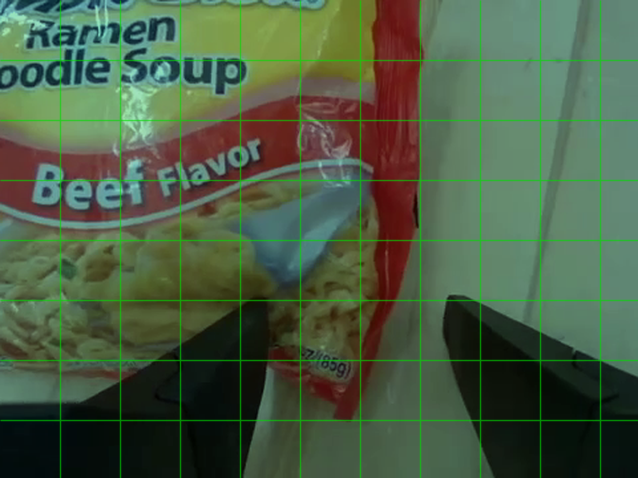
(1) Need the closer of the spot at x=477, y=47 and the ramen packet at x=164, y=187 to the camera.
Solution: the ramen packet at x=164, y=187
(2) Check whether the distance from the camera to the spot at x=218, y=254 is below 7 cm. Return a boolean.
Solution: false
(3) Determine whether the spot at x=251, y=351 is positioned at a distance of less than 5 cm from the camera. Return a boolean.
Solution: false
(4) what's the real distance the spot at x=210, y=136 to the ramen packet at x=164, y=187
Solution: 1.5 cm
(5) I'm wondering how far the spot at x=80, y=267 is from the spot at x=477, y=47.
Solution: 13.2 cm
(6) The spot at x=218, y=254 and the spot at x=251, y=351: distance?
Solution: 2.1 cm
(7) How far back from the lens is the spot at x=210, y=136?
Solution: 9.6 cm
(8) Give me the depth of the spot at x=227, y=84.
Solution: 9.8 cm
